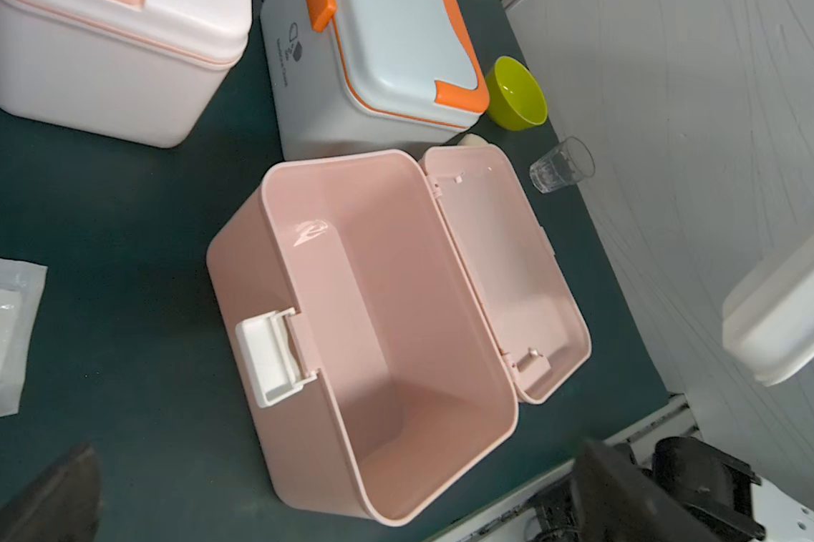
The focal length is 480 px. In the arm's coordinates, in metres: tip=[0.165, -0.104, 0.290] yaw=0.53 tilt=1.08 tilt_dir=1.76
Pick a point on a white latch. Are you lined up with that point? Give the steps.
White latch: at (265, 342)
Where the gripper would land if it went straight down: (100, 490)
Gap right in the image: about 0.053 m
Gap up in the image: about 0.069 m
Image right, in the arm's axes = (cos(yaw), sin(yaw)) = (cos(0.53), sin(0.53)) = (0.863, 0.506)
Image up, in the arm's axes = (-sin(yaw), cos(yaw)) = (-0.506, 0.863)
Move = gap right * image right + gap up * image up = 0.053 * (0.863, 0.506) + 0.069 * (-0.506, 0.863) = (0.011, 0.086) m
Target = tip + move = (0.165, -0.104) + (0.011, 0.086) = (0.176, -0.018) m
Length of the move = sqrt(0.011^2 + 0.086^2) = 0.087 m
Lined up (within 0.02 m)? 0.087 >= 0.02, so no
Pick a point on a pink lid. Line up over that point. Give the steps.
Pink lid: at (503, 247)
Where the gripper would land if it went straight down: (100, 490)
Gap right in the image: about 0.307 m
Gap up in the image: about 0.194 m
Image right, in the arm's axes = (cos(yaw), sin(yaw)) = (cos(0.53), sin(0.53)) = (0.863, 0.506)
Image up, in the arm's axes = (-sin(yaw), cos(yaw)) = (-0.506, 0.863)
Move = gap right * image right + gap up * image up = 0.307 * (0.863, 0.506) + 0.194 * (-0.506, 0.863) = (0.167, 0.323) m
Target = tip + move = (0.165, -0.104) + (0.167, 0.323) = (0.332, 0.219) m
Length of the move = sqrt(0.167^2 + 0.323^2) = 0.364 m
Lined up already (within 0.02 m)? 0.364 >= 0.02, so no
